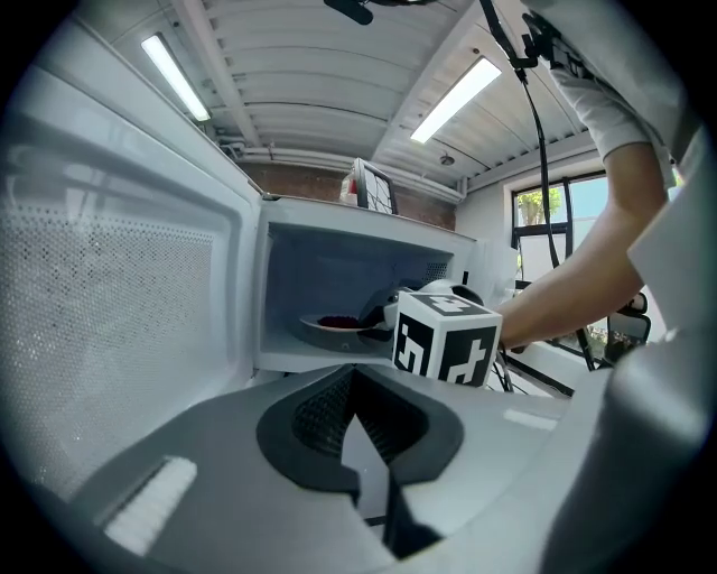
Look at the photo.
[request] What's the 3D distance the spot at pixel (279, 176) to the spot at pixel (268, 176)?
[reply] 20.2 cm
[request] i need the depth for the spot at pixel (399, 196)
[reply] 296.7 cm
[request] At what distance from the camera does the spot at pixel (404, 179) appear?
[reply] 263.9 cm
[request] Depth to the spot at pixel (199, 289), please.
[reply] 11.2 cm
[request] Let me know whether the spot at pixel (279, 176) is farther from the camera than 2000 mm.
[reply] Yes
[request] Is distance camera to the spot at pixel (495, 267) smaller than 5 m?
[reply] Yes
